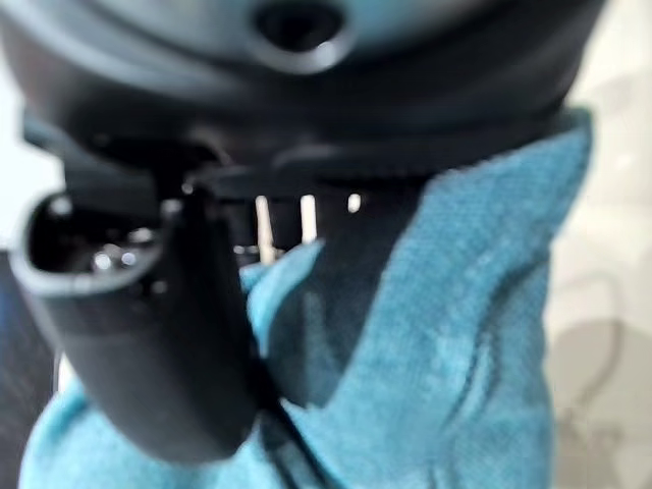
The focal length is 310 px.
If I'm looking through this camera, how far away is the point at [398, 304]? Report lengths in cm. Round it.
7 cm.

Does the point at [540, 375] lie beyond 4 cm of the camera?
Yes.

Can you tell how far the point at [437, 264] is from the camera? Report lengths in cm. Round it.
7 cm.

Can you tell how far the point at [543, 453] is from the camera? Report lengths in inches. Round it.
4 in.

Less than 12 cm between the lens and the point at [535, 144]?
Yes.

